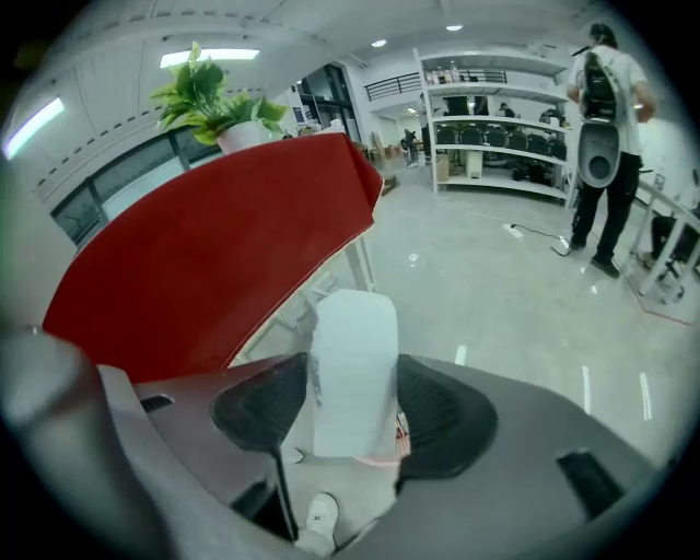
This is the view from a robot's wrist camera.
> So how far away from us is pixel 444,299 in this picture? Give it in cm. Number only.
80.8
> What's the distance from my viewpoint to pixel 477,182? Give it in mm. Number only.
1655
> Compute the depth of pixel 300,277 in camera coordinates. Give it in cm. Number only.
28.6
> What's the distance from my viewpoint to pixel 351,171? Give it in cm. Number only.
35.0
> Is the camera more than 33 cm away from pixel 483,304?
yes
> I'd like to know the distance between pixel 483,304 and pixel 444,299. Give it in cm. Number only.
21.0
